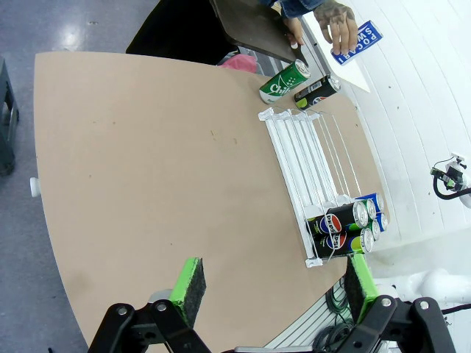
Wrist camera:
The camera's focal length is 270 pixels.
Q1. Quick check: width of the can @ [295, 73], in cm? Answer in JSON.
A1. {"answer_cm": 4.8}

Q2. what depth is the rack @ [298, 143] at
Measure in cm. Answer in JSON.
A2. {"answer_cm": 68.1}

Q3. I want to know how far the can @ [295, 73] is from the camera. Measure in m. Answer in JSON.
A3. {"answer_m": 0.551}

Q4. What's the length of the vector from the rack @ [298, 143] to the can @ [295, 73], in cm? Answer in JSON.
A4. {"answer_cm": 19.5}

